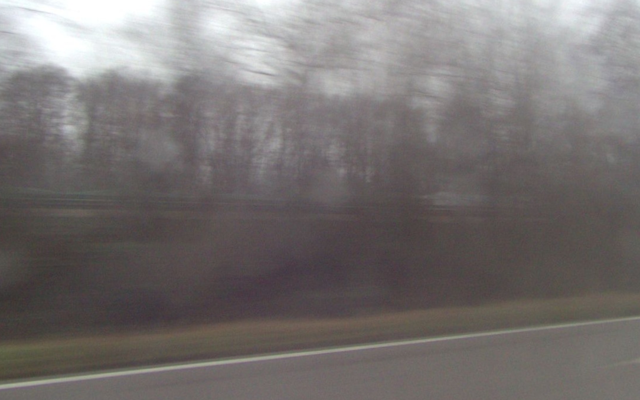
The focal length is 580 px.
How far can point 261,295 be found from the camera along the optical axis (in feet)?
37.3

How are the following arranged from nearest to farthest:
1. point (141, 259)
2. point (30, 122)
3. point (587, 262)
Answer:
point (141, 259) < point (30, 122) < point (587, 262)

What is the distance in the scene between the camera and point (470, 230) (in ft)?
48.0

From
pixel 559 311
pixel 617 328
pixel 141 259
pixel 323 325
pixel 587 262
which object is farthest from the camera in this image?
pixel 587 262

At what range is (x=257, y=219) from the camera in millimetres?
11860

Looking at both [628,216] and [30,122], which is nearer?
[30,122]

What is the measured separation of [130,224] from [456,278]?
25.6ft

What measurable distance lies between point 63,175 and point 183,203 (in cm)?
229

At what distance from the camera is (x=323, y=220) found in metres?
12.3

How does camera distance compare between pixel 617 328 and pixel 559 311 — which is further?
pixel 559 311

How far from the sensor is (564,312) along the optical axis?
374 inches

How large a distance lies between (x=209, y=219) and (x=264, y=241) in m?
1.55

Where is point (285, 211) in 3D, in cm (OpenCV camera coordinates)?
(-75, 24, 1235)

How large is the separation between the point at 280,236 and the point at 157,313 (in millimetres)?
2916

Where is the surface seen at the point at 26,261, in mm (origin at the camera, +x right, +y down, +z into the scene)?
(-4391, 885, 8409)

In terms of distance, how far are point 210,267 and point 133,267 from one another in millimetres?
1463

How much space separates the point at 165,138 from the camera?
11116mm

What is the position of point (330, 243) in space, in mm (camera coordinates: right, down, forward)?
(201, 899, 12268)

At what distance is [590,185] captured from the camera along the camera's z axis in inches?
698

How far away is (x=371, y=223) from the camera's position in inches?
519

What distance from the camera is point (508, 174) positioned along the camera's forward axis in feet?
53.2

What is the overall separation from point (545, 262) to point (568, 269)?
64 centimetres

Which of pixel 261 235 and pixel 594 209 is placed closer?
pixel 261 235
